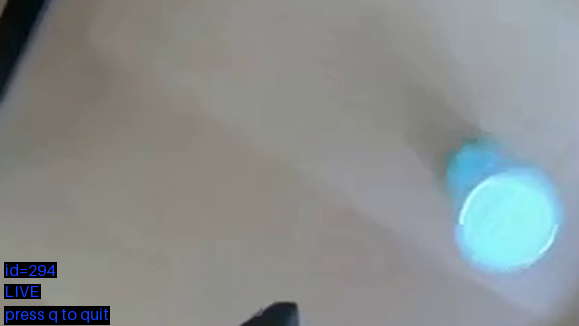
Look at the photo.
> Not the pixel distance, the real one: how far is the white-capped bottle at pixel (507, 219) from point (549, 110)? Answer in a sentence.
Point (549, 110) lies at a distance from the white-capped bottle at pixel (507, 219) of about 72mm.
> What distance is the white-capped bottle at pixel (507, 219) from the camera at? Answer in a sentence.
Along the camera's viewing axis, the white-capped bottle at pixel (507, 219) is 149mm out.
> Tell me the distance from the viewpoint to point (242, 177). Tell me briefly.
Looking through the camera, point (242, 177) is about 223mm away.
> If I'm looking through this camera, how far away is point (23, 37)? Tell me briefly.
Along the camera's viewing axis, point (23, 37) is 225mm out.
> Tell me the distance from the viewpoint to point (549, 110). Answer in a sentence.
From where the picture was taken, point (549, 110) is about 203mm away.
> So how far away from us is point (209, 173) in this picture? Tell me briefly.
Judging by eye, point (209, 173) is 225mm from the camera.
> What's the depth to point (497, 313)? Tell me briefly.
Judging by eye, point (497, 313) is 218mm from the camera.
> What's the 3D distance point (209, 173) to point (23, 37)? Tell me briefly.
The distance of point (209, 173) from point (23, 37) is about 75mm.
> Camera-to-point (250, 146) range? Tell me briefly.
Point (250, 146) appears at a camera distance of 221mm.
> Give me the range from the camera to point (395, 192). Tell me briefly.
The depth of point (395, 192) is 216mm.
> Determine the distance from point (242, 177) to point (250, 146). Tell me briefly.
Measured in 3D, the distance from point (242, 177) to point (250, 146) is 11mm.
